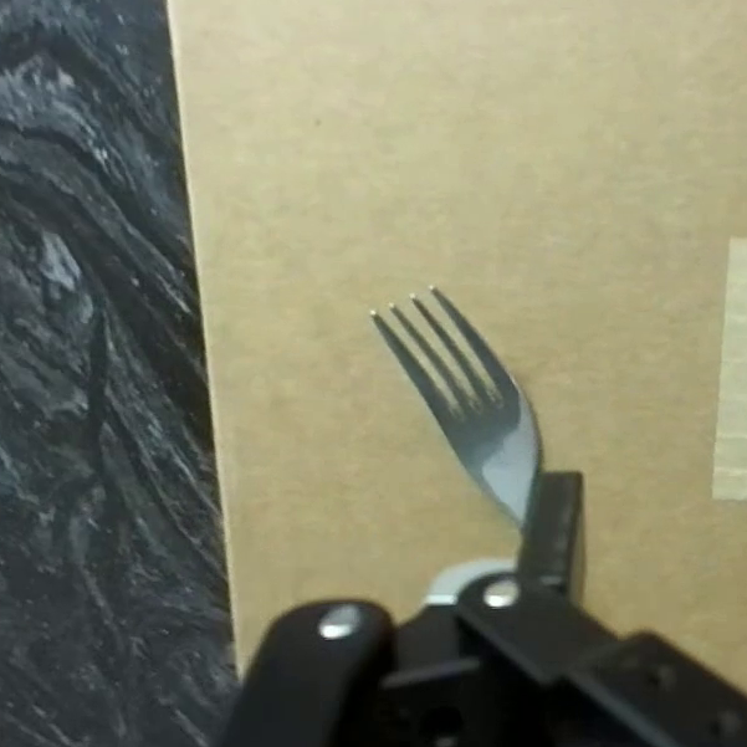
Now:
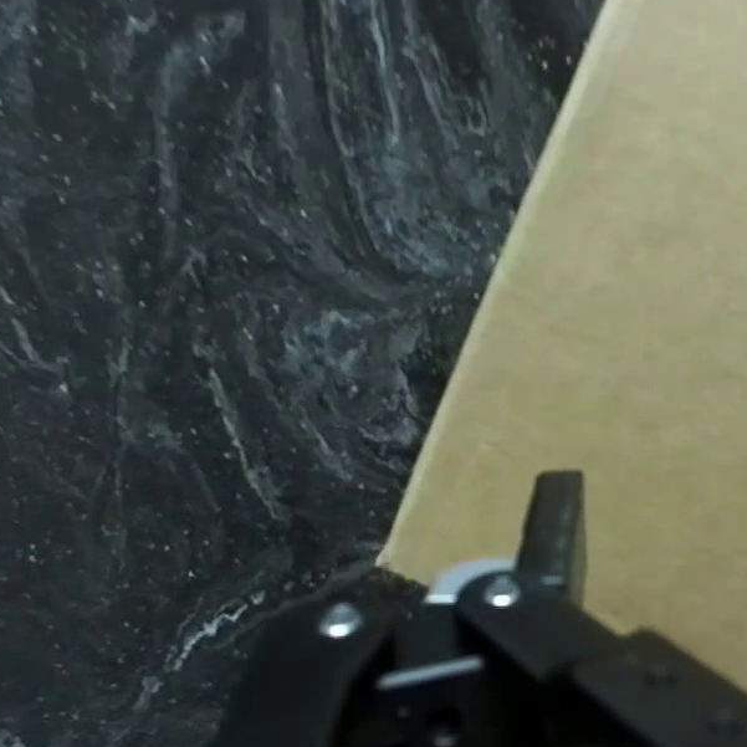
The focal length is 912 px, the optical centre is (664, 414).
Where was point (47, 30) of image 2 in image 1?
[2, 541]
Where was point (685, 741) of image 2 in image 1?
on the gripper
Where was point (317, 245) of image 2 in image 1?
[205, 606]
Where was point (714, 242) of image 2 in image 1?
[342, 566]
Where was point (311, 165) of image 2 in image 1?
[180, 558]
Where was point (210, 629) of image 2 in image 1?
out of view
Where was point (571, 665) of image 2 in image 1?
on the gripper
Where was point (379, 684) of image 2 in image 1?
on the gripper
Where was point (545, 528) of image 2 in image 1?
on the gripper
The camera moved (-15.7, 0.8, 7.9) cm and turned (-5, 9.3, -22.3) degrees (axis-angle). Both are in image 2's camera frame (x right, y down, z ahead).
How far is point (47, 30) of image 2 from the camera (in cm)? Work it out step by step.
In image 1: (2, 541)
Lens distortion: small
Without the rotation = (2, 541) rotated by (5, -9.3, 22.3) degrees = (-240, 144)
Shift in x = -240 - 47 = -287 px
Pixels from centre = -240 - 664 = -904 px
Depth = (focal length * move right - pixels from centre * move ahead) / shift = (912 * (-15.7) - (-904) * 7.9) / (-287) = (-14318.4 - (-7141.6)) / (-287) = -7176.8 / (-287) = 25.0 cm
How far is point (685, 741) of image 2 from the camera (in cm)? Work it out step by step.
In image 1: it moves with the camera, so can't triangulate
Depth by eye ~ 8.3 cm
